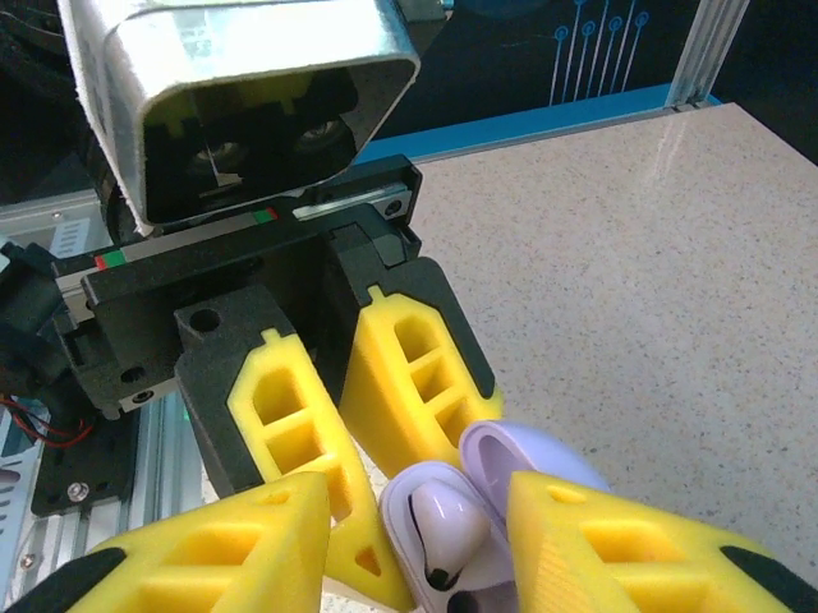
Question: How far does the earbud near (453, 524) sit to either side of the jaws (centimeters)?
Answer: Maybe 0.7 cm to the right.

